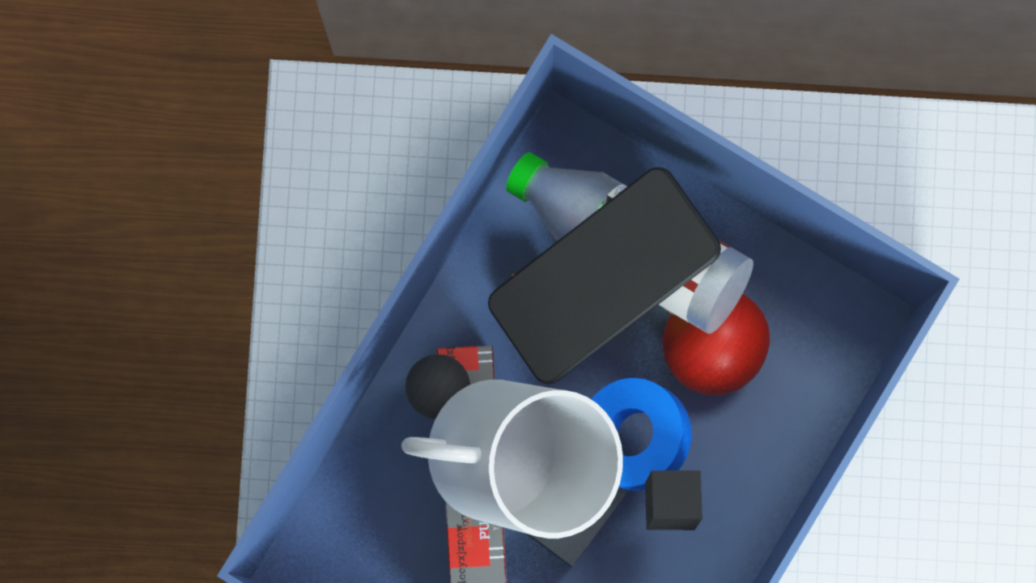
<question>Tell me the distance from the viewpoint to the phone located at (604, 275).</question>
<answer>2.04 m.</answer>
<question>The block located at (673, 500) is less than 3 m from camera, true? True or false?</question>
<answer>True.</answer>
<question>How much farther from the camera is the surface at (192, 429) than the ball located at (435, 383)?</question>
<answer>0.90 m.</answer>
